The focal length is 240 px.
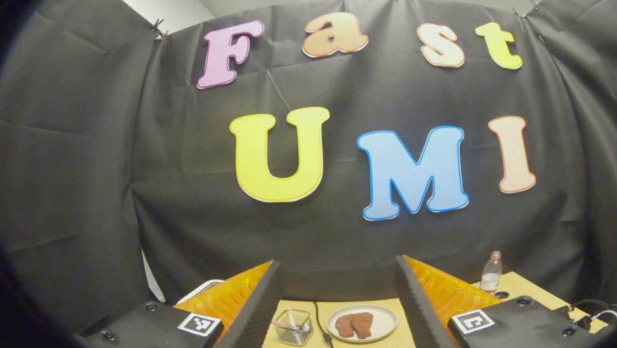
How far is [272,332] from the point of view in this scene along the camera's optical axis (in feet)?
1.987

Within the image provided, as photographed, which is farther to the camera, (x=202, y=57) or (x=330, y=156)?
(x=202, y=57)

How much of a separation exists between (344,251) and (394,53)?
0.891 meters

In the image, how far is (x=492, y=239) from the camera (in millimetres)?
697

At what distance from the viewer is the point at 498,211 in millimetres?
700

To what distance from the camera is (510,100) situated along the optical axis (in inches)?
27.77

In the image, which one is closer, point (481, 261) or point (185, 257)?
point (481, 261)

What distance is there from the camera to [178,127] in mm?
919

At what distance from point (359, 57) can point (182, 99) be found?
2.629 feet

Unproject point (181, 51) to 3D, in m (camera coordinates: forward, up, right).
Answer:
(0.961, 0.704, -0.692)

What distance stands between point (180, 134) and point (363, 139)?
75.9 cm

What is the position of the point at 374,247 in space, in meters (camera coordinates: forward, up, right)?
(0.780, -0.295, 0.227)

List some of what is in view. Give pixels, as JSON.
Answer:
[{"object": "glass container", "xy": [293, 326]}]

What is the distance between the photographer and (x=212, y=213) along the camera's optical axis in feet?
2.851

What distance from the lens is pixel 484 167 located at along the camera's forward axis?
0.725 metres

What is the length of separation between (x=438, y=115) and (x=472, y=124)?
0.507 feet

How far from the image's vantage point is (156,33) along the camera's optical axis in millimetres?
989
